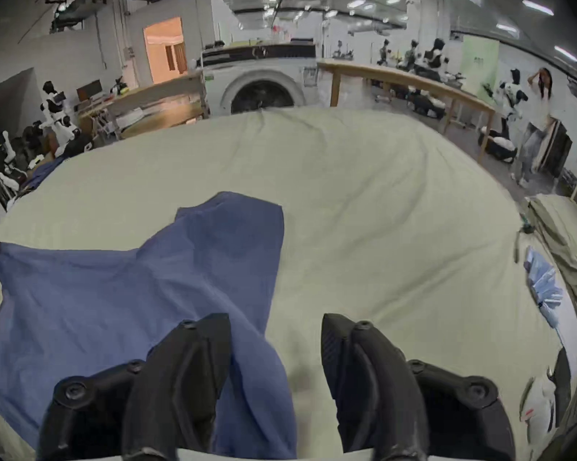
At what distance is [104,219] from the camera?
0.917 feet

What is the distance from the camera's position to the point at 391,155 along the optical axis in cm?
40.7

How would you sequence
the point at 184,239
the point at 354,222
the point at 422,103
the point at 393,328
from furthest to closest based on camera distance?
the point at 422,103 > the point at 354,222 > the point at 184,239 > the point at 393,328

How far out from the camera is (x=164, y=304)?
0.192 metres

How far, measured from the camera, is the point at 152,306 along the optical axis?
0.190 m

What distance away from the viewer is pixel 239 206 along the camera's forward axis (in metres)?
0.245

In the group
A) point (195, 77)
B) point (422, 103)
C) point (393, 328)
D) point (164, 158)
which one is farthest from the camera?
point (422, 103)

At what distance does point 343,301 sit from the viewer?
0.197 metres

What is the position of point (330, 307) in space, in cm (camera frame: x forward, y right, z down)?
(19.3, 4.2, 7.6)

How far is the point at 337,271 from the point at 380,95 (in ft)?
16.379

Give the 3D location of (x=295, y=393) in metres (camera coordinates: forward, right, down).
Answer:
(0.140, 0.009, 0.138)

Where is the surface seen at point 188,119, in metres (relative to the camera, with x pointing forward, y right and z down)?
(1.121, -0.646, -0.735)

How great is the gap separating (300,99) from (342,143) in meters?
0.738

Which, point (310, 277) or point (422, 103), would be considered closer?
point (310, 277)

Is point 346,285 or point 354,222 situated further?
point 354,222

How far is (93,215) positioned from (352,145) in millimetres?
576

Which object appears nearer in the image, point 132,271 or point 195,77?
point 132,271

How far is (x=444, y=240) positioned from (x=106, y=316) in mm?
465

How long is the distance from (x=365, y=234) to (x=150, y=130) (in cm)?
146.1

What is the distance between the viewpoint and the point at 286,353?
6.45 inches

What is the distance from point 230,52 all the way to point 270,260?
3.477 ft

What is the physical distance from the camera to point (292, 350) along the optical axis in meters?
0.166

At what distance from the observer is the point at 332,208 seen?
0.937 ft
